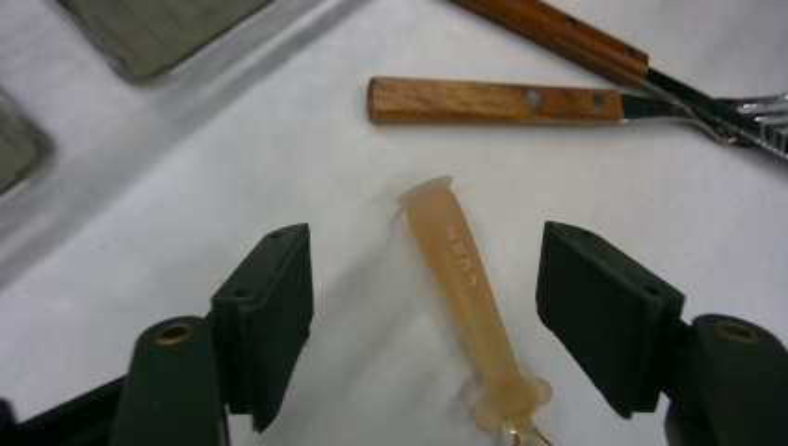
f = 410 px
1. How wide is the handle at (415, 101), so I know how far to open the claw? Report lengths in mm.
14 mm
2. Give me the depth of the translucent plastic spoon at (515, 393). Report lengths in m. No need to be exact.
0.12 m
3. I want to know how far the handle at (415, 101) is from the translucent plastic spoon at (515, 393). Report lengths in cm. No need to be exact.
10 cm
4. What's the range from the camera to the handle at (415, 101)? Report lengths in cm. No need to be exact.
15 cm
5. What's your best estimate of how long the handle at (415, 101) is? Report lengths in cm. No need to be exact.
10 cm
